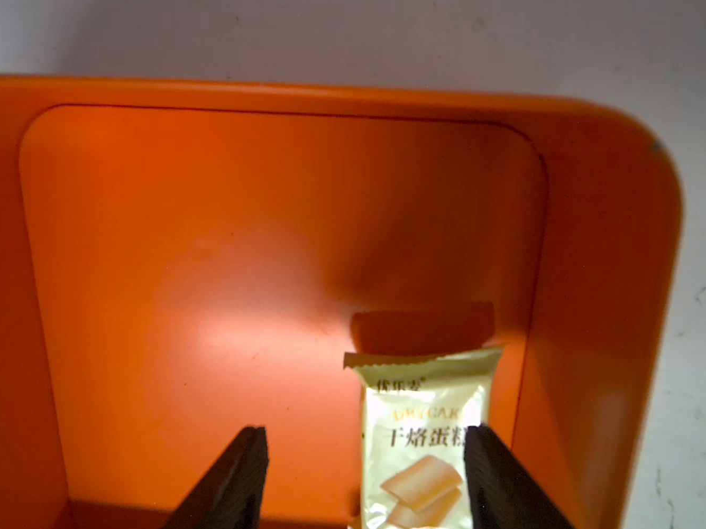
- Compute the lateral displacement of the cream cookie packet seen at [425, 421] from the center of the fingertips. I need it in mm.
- Right 21 mm.
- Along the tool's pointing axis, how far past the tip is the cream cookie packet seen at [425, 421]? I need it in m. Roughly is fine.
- 0.02 m.
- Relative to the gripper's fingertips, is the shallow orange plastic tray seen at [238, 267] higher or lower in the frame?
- Higher.
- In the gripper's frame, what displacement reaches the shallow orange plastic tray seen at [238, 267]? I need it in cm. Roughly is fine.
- Left 5 cm, up 2 cm, forward 5 cm.
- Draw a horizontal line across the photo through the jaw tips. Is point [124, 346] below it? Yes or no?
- No.
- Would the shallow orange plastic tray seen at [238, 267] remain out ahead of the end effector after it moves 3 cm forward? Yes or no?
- Yes.
